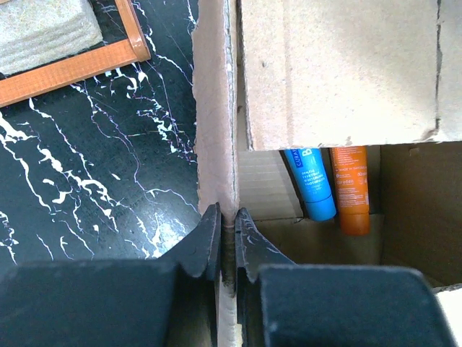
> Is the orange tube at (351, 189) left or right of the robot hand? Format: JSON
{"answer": "right"}
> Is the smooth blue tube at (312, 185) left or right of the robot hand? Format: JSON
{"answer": "right"}
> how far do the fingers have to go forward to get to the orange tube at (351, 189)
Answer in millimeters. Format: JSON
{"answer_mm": 93}
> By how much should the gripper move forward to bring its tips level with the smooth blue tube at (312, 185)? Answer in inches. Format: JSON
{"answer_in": 3.8}
